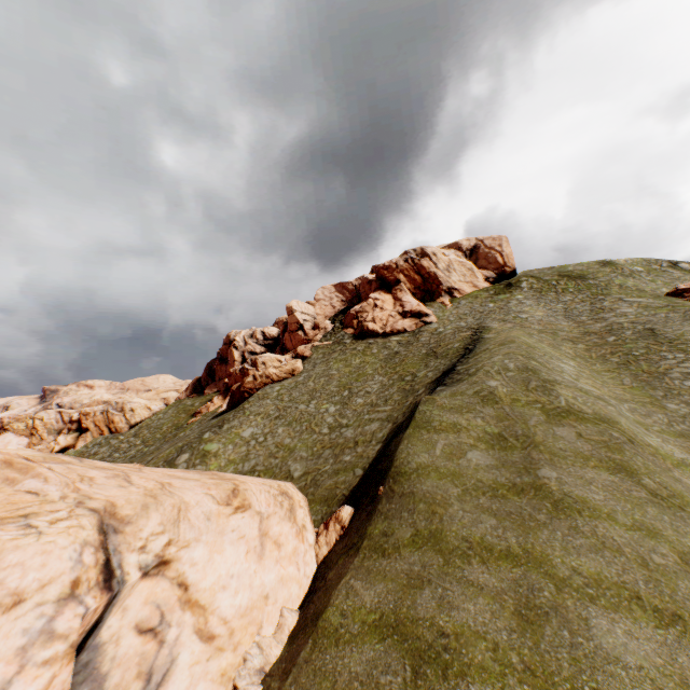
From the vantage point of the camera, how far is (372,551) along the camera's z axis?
1241 centimetres

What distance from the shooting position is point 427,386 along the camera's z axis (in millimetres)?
29562

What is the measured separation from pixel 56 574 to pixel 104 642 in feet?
7.62

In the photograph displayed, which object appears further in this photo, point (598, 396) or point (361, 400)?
point (361, 400)

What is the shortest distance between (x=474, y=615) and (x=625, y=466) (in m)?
9.89

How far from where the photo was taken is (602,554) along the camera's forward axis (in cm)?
1013

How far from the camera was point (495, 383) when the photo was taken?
2081cm

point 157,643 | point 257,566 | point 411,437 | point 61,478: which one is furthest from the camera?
point 411,437

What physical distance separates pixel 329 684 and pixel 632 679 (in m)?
6.58

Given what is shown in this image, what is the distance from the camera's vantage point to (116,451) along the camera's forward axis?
52875 millimetres

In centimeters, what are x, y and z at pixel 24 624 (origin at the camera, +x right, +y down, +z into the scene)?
(-602, 526, 648)

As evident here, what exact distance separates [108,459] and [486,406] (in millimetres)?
54372

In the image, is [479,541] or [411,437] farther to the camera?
[411,437]

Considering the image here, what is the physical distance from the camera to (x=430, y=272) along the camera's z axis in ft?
192

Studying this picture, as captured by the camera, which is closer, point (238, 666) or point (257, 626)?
point (238, 666)

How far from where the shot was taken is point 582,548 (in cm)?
1037

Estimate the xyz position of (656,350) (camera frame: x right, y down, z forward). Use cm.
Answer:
(2462, 47, 2731)

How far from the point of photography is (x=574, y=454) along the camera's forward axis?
48.7 feet

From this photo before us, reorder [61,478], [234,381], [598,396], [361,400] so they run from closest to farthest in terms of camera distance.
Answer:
[61,478], [598,396], [361,400], [234,381]

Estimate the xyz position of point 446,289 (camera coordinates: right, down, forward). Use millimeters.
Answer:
(17248, -9400, 58406)

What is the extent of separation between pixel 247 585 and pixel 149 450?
4317 cm

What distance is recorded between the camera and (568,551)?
33.7 feet

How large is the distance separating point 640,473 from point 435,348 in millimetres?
27859
